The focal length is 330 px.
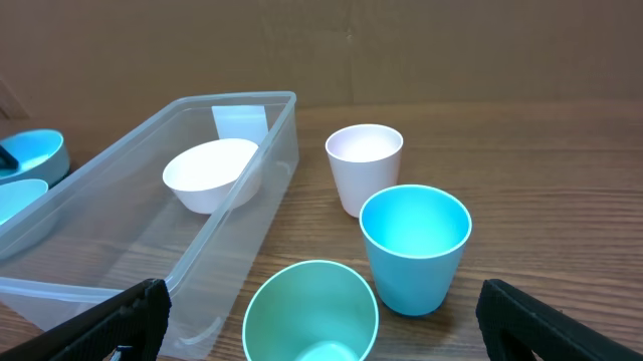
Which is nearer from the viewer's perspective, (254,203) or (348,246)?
(254,203)

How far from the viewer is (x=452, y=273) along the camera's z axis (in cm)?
23.1

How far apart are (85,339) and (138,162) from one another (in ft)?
1.224

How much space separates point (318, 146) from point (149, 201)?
0.812ft

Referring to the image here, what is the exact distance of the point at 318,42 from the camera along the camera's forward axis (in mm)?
567

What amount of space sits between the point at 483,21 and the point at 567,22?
11.5 centimetres

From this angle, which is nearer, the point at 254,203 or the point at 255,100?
the point at 254,203

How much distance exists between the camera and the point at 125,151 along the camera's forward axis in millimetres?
373

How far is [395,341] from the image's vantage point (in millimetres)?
244

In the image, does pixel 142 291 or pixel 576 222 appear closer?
pixel 142 291

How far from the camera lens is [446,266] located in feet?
0.706

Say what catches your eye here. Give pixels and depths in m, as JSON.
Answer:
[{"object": "container", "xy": [122, 250], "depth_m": 0.365}]

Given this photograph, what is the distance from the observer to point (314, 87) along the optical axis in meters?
0.616

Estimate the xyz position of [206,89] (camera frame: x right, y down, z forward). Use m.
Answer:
(-0.229, -0.183, 0.664)

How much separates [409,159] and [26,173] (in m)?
0.546

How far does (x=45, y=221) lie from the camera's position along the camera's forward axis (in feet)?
0.942

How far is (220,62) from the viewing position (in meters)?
0.625

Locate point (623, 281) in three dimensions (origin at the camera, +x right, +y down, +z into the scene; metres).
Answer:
(0.245, 0.082, 0.260)
